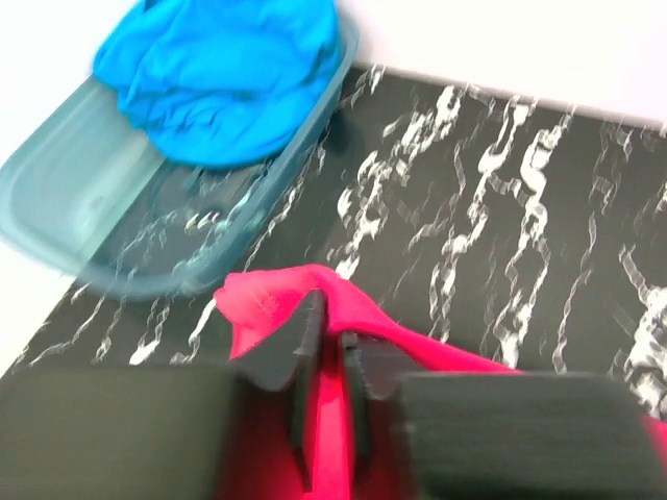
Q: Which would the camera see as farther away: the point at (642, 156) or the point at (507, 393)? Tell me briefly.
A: The point at (642, 156) is the more distant one.
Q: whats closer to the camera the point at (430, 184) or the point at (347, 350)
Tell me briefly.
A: I'd say the point at (347, 350).
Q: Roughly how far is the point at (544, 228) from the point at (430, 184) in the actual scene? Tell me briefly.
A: ~0.111 m
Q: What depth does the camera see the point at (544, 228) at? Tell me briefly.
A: Somewhere near 0.363 m.
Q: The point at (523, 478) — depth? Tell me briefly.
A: Its depth is about 0.028 m.
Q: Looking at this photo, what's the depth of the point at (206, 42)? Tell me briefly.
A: The point at (206, 42) sits about 0.432 m away.
